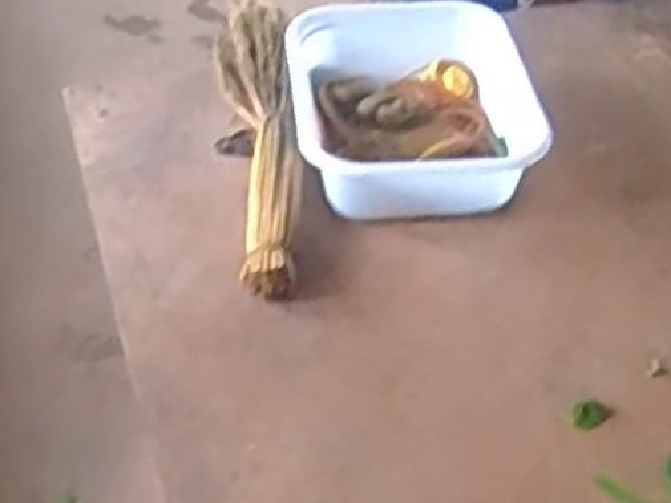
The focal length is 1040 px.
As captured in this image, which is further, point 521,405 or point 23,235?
point 23,235

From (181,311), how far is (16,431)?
2.960 ft

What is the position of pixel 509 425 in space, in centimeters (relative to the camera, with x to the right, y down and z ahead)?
(14.1, 14.0, 83.8)

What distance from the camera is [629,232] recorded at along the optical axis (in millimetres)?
997

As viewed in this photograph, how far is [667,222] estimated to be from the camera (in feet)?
3.317

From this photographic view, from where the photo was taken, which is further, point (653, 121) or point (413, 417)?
point (653, 121)

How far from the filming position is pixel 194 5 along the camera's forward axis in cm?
265.5

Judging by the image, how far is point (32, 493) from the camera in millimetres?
1626

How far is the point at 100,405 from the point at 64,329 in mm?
217

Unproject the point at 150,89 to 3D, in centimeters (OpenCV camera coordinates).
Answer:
(-20.7, -18.2, 117.2)

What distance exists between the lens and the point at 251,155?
3.560 feet

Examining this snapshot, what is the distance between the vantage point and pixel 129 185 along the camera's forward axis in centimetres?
106.2

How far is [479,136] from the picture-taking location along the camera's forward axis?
1.072 metres

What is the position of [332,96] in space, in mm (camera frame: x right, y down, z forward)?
(-3, -163, 1088)

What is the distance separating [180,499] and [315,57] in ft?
1.731

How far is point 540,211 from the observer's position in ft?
3.356

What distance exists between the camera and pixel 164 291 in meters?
0.960

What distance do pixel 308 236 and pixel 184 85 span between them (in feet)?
0.932

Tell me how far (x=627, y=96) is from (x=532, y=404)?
47.3 centimetres

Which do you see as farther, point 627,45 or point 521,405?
point 627,45

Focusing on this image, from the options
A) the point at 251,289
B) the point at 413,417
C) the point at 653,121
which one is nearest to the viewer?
the point at 413,417

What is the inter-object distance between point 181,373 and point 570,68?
0.617 meters

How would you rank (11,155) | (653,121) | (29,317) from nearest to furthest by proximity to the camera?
(653,121) → (29,317) → (11,155)
